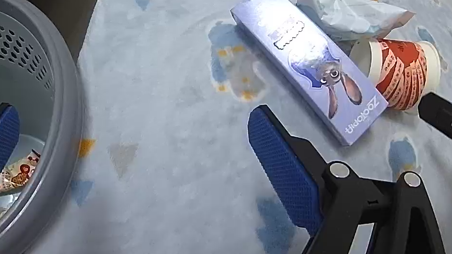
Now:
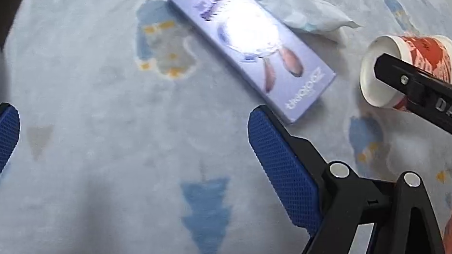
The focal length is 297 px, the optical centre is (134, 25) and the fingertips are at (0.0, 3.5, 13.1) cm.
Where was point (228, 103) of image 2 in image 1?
[293, 125]
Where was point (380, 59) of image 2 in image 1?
[427, 97]
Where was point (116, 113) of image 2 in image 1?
[198, 133]
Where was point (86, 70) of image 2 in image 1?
[166, 89]
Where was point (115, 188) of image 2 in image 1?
[198, 204]
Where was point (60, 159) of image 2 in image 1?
[145, 176]
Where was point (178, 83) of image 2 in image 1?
[251, 105]
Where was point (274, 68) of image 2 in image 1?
[337, 96]
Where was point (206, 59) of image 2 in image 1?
[274, 83]
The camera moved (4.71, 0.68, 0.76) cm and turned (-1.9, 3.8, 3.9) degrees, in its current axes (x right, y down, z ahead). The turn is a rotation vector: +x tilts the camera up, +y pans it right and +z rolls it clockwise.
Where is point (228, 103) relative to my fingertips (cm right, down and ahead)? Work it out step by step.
Same point in image 1: (293, 125)
Lens distortion: too large to triangulate
Depth ≈ 19.6 cm
Right of the camera ≈ 6.6 cm
Down from the camera ≈ 5.5 cm
From the fingertips = (right, down, depth) - fingertips = (6.6, 5.5, 19.6) - (0.0, 3.5, 13.1) = (6.6, 2.0, 6.5) cm
Between the fingers? no
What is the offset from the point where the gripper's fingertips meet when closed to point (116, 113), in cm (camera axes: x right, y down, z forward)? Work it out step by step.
Same point in image 1: (198, 133)
Lens distortion: too large to triangulate
Depth ≈ 18.7 cm
Right of the camera ≈ -1.2 cm
Down from the camera ≈ 5.8 cm
From the fingertips = (right, down, depth) - fingertips = (-1.2, 5.8, 18.7) - (0.0, 3.5, 13.1) = (-1.2, 2.3, 5.6) cm
Between the fingers? no
